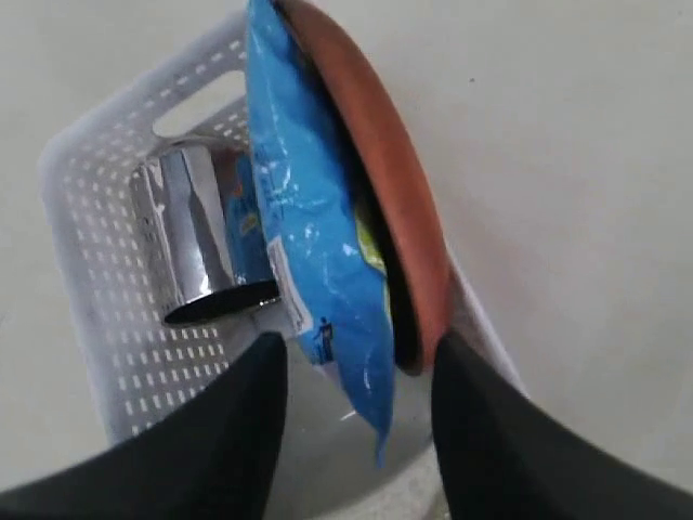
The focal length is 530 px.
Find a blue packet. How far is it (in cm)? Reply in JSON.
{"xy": [328, 268], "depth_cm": 13.7}
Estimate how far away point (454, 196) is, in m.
0.26
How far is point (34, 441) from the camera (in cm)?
32.7
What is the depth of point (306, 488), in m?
0.26
